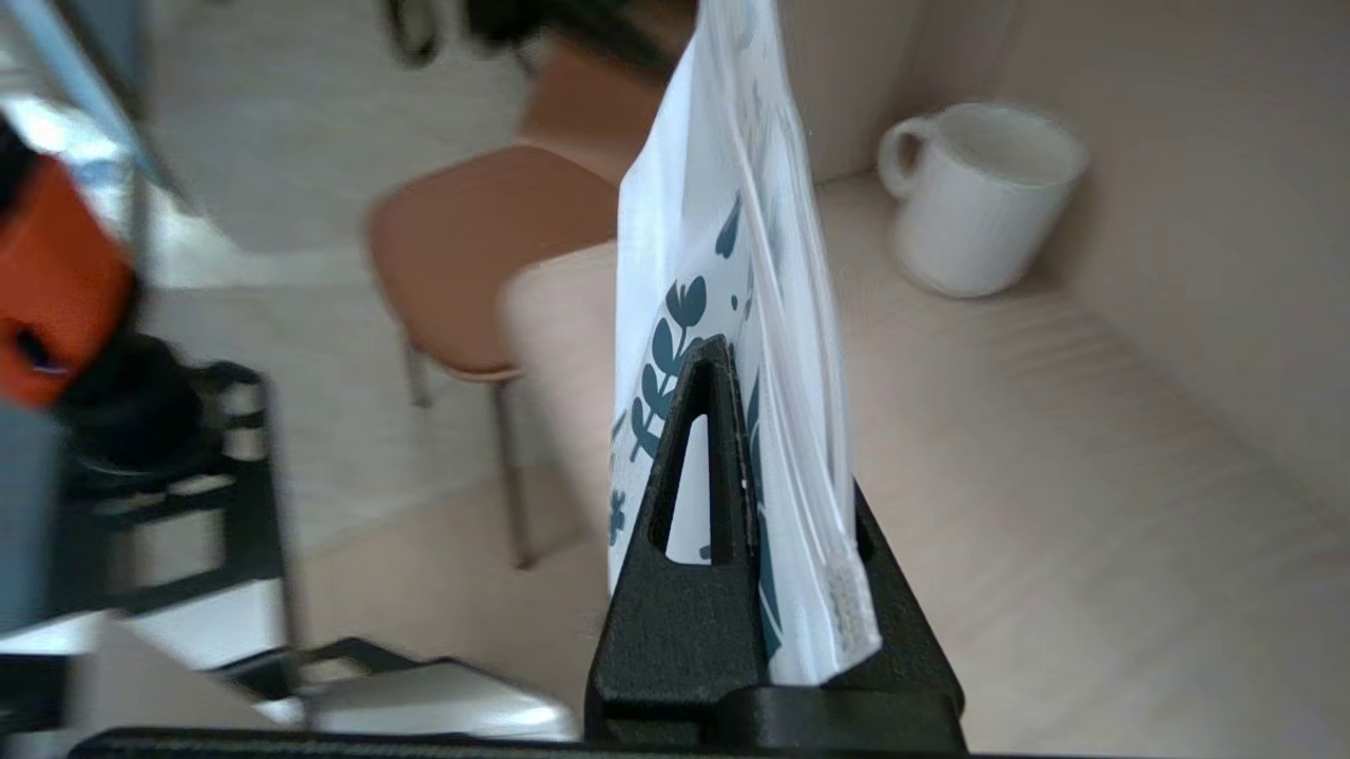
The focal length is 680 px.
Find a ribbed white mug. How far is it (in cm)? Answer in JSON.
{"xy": [975, 199], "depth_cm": 39.8}
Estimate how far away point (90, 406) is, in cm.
43.9
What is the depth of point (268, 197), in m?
1.73
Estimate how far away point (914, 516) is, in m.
0.35
